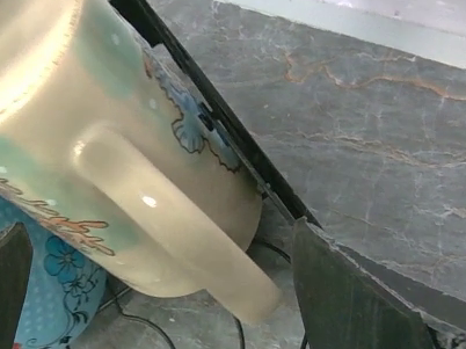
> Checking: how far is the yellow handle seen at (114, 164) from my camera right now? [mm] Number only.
158
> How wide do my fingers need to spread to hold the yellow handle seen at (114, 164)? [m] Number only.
0.017
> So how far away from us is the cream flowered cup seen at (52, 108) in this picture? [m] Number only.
0.147
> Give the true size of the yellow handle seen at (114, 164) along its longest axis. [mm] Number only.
88
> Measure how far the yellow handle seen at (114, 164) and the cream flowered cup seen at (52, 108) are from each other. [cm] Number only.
2.6
